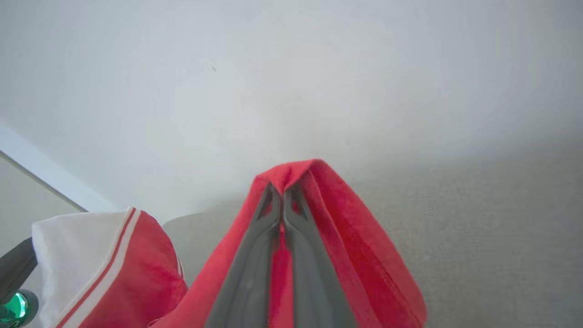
Operator: What's the depth of point x=381, y=83 in this frame?
Robot: about 367mm
Operator: What's the depth of point x=415, y=43 in this frame?
Robot: about 319mm
Operator: What's the depth of point x=53, y=163 in this frame?
Robot: about 841mm
Operator: What's the depth of point x=442, y=256 in this frame?
Robot: about 229mm
